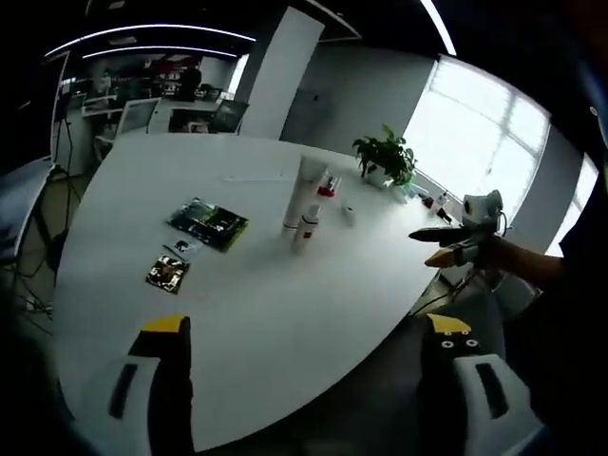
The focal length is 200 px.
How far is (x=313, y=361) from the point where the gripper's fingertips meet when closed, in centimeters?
18.1

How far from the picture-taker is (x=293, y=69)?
233.4cm

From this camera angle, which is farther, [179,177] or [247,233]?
[179,177]

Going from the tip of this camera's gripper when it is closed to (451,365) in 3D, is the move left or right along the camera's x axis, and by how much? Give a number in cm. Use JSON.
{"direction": "right", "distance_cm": 6.1}

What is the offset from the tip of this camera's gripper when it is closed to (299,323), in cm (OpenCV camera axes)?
(-1.0, 9.7, 16.2)

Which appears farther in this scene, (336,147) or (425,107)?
(336,147)

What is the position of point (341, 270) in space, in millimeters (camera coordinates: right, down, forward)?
(72, 90, 421)

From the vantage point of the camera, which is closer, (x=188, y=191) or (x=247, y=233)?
(x=247, y=233)

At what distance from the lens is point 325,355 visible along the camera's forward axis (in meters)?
0.252

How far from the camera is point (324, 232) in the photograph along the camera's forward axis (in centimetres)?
52.0

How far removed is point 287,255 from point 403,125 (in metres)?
2.644

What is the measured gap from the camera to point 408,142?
228.0 cm

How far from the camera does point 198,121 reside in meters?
1.851

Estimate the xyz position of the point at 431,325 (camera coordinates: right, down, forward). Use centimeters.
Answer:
(7.0, 5.5, 8.8)

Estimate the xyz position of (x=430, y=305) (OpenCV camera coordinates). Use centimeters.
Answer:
(123.8, 77.6, 163.9)

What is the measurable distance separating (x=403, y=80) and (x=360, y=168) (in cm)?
199.9

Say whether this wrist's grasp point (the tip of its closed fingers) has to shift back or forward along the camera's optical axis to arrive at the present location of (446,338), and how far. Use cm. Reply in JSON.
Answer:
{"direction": "back", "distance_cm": 5.4}

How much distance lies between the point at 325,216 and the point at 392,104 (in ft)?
8.570

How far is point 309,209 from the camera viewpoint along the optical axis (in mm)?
371

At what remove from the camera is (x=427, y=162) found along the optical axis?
214.0 centimetres

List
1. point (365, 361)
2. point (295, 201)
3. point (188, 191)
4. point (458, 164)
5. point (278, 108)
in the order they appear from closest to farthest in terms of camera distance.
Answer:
point (365, 361) → point (295, 201) → point (188, 191) → point (458, 164) → point (278, 108)

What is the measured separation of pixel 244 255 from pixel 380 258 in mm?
350

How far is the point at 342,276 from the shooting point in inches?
15.97

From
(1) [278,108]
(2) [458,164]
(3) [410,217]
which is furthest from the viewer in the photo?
(1) [278,108]

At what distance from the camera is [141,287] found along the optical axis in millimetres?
217

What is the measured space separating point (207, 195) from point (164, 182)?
14.4cm

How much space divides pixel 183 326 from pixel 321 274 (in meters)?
0.328
